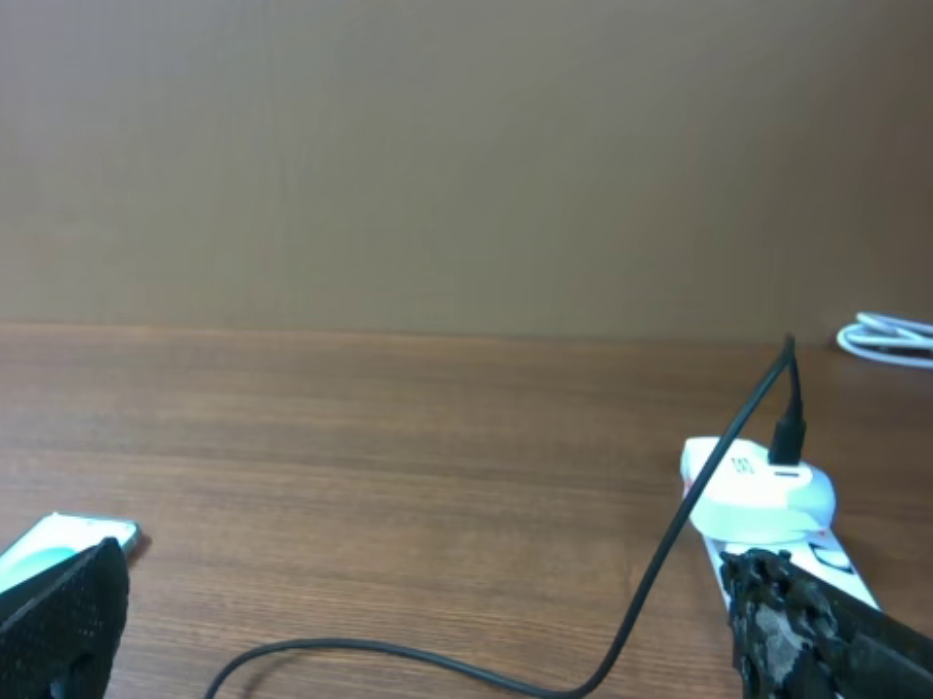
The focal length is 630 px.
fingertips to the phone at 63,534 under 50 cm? Yes.
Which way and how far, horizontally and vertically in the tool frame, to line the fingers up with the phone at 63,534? 22.1 cm left; 18.6 cm down.
